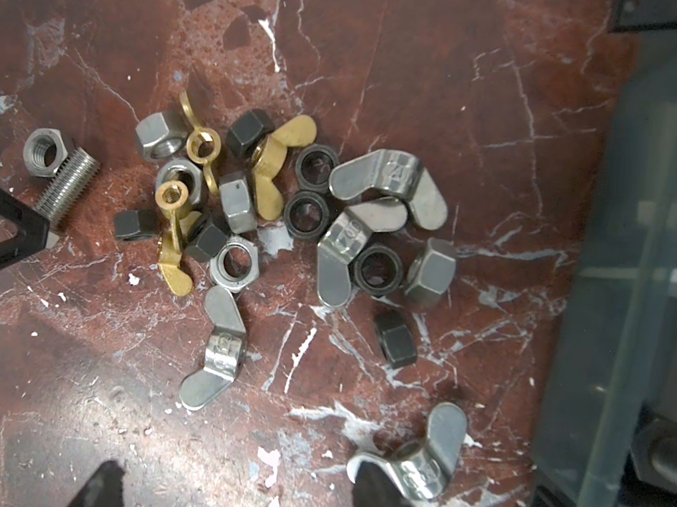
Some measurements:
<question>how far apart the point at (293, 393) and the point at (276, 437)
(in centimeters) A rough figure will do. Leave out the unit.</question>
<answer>2</answer>
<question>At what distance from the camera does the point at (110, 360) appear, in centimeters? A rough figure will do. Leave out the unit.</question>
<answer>19</answer>
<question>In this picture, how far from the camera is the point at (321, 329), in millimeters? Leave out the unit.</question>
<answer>196</answer>
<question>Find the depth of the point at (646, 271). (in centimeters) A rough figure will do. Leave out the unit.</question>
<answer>16</answer>
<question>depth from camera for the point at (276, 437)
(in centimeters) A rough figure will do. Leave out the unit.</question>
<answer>19</answer>
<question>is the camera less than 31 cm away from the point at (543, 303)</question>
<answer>yes</answer>
